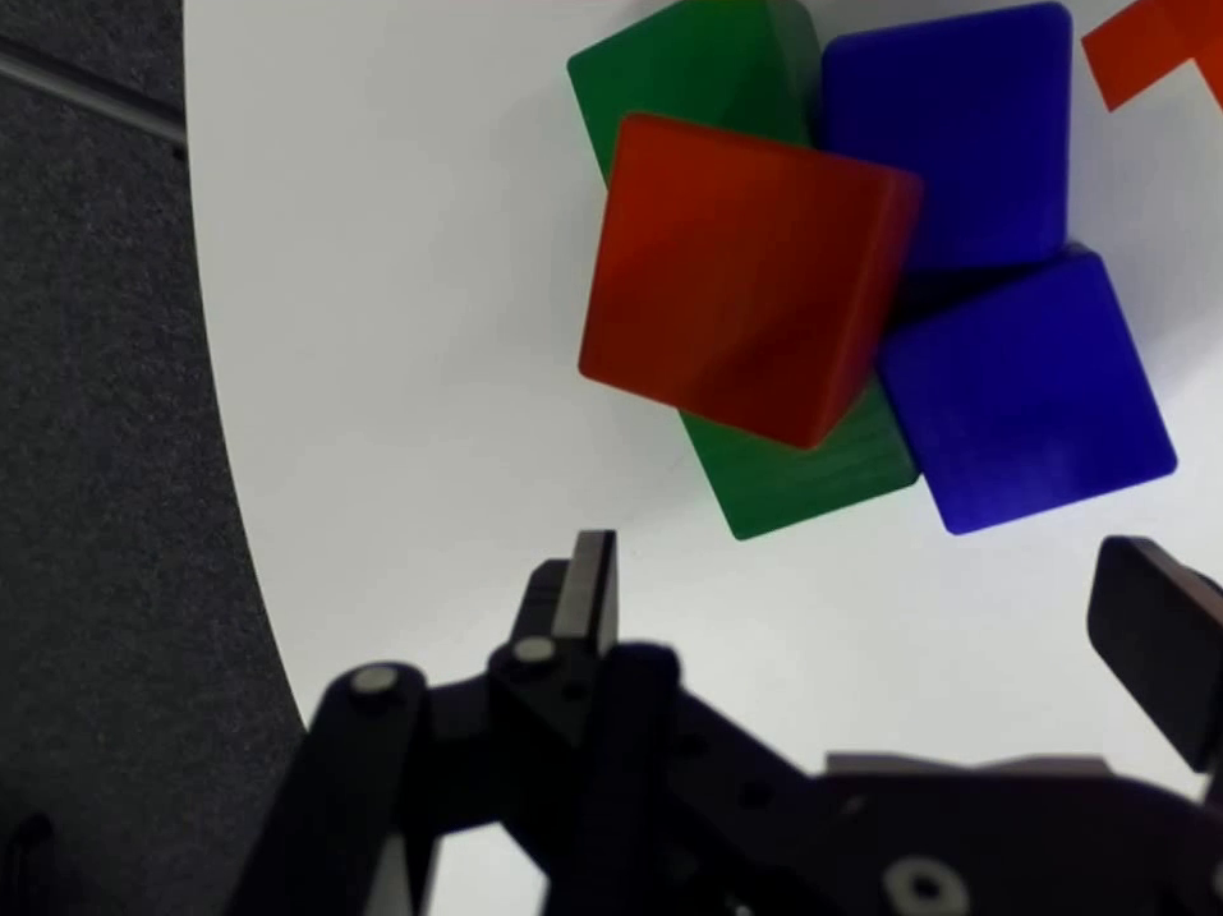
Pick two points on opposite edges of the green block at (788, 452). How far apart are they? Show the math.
Real size ≈ 4.8 cm
Endpoints: (709, 478), (894, 418)
Size in pixels = sqrt((894 - 709)^2 + (478 - 418)^2) = 194 px
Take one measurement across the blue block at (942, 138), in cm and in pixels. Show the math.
Real size ≈ 4.8 cm
Endpoints: (823, 143), (1067, 133)
Size in pixels = sqrt((1067 - 823)^2 + (143 - 133)^2) = 244 px
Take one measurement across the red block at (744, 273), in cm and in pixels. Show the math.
Real size ≈ 4.9 cm
Endpoints: (710, 419), (776, 142)
Size in pixels = sqrt((776 - 710)^2 + (419 - 142)^2) = 285 px
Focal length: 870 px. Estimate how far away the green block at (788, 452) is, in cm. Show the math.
Distance from the camera = focal length * real size / size in pixels = 870 * 4.8 / 194 = 21.5 cm
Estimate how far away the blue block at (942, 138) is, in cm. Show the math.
Distance from the camera = focal length * real size / size in pixels = 870 * 4.8 / 244 = 17.1 cm
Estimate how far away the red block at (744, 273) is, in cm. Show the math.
Distance from the camera = focal length * real size / size in pixels = 870 * 4.9 / 285 = 15.0 cm
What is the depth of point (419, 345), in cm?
30.5
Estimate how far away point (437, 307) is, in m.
0.298
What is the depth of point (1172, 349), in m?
0.219
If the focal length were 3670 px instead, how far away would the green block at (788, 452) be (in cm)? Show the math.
Distance from the camera = focal length * real size / size in pixels = 3670 * 4.8 / 194 = 90.8 cm
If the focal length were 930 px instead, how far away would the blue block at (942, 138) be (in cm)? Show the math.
Distance from the camera = focal length * real size / size in pixels = 930 * 4.8 / 244 = 18.3 cm
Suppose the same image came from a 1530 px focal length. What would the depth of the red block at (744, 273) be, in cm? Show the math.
Distance from the camera = focal length * real size / size in pixels = 1530 * 4.9 / 285 = 26.3 cm
